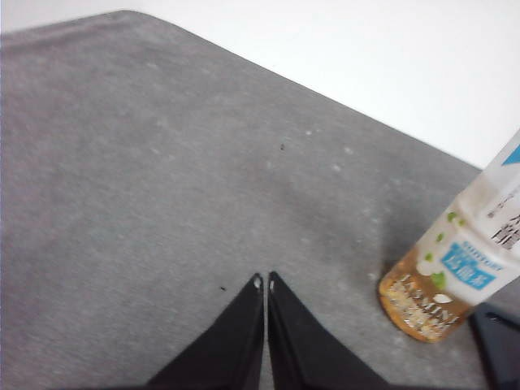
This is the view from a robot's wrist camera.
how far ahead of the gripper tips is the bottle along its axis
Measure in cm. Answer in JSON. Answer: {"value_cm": 11.6}
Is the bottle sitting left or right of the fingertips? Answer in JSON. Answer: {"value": "right"}
